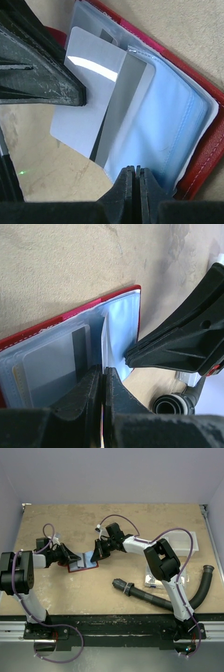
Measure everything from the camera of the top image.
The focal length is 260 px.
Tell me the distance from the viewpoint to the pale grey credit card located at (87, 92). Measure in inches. 6.4 in.
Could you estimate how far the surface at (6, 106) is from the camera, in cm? 42.5 cm.
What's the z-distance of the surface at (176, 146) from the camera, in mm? 124 mm.
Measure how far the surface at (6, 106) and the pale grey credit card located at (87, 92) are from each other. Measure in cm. 30.1 cm.
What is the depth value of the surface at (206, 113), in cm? 11.0 cm.
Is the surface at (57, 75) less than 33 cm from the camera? Yes.
